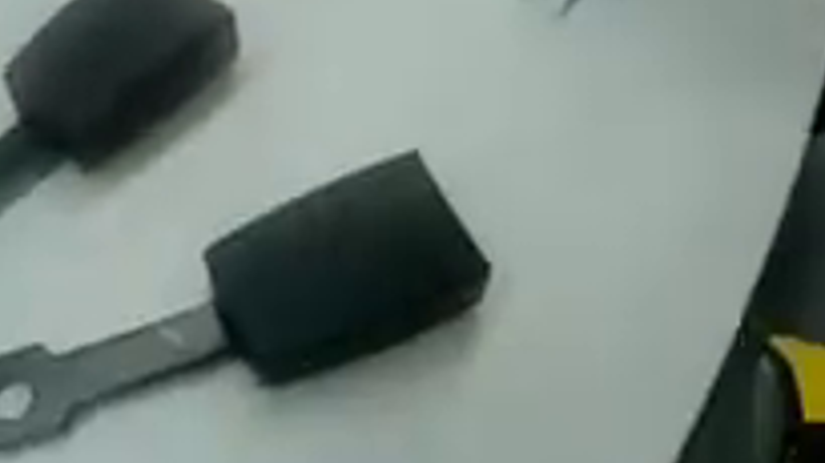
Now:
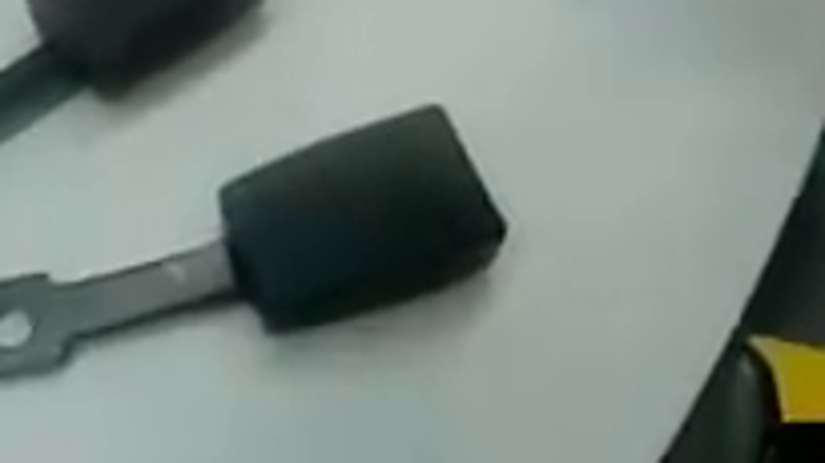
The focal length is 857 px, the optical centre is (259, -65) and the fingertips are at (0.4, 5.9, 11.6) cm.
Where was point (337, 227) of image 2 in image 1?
[322, 279]
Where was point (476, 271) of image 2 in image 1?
[463, 311]
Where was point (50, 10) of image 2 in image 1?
[26, 86]
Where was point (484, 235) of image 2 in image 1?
[469, 277]
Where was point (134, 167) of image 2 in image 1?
[120, 233]
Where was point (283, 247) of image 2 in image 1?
[270, 302]
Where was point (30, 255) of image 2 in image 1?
[25, 328]
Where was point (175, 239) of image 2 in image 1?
[164, 303]
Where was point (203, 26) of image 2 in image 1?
[177, 91]
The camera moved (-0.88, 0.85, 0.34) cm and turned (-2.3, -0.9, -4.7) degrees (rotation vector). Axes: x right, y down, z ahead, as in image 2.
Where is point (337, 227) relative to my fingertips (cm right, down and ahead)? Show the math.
In image 1: (322, 279)
Lens distortion: too large to triangulate
Estimated depth ≈ 22.6 cm
Right of the camera ≈ 2.2 cm
Down from the camera ≈ 8.1 cm
Offset = (right, down, depth) - fingertips = (2.2, 8.1, 22.6) - (0.4, 5.9, 11.6) = (1.8, 2.2, 11.0) cm
If I closed now, would that point be between the fingertips? no
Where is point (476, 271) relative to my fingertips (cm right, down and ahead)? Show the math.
In image 1: (463, 311)
Lens distortion: too large to triangulate
Estimated depth ≈ 24.3 cm
Right of the camera ≈ 6.7 cm
Down from the camera ≈ 10.3 cm
Offset = (right, down, depth) - fingertips = (6.7, 10.3, 24.3) - (0.4, 5.9, 11.6) = (6.3, 4.4, 12.7) cm
If I closed now, would that point be between the fingertips? no
